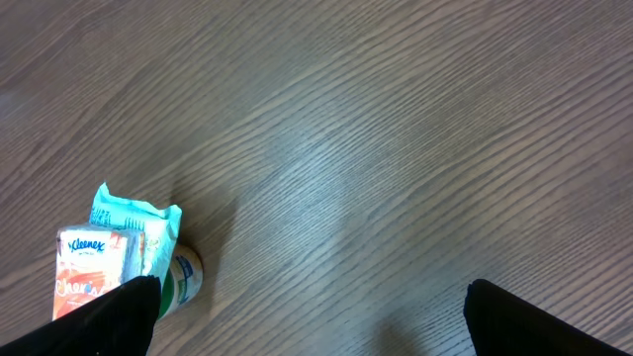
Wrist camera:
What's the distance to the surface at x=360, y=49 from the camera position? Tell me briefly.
Maybe 34.5 centimetres.
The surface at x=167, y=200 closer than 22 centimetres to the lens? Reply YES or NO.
NO
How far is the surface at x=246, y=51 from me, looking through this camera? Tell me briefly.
Somewhere near 36.3 centimetres.
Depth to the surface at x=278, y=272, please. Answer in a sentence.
It's roughly 34.1 centimetres from the lens.
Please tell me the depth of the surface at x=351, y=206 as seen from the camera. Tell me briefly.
Looks like 33.5 centimetres.
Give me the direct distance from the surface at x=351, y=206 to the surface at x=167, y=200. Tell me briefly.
20.8 centimetres
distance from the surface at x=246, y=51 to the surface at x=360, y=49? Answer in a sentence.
They're about 12.8 centimetres apart.
